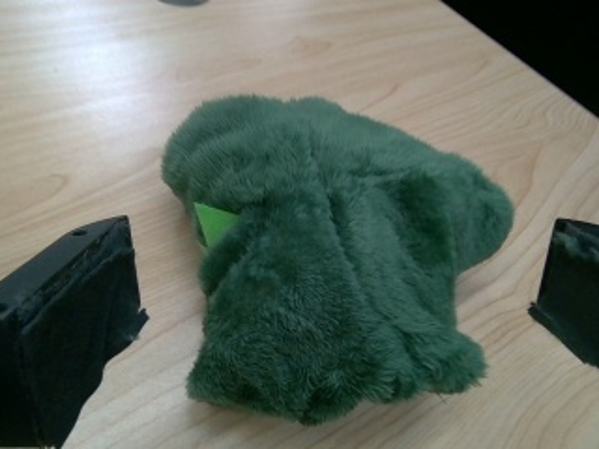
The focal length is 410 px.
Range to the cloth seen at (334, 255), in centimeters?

13.4 centimeters

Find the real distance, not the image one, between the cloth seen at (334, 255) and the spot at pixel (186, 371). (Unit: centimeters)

7.7 centimeters

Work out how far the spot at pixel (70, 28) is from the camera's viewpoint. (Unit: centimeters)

27.0 centimeters

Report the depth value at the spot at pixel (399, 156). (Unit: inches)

6.6 inches

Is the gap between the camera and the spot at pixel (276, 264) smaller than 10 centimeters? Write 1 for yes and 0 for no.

0

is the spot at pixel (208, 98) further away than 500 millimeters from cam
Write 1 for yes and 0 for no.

0

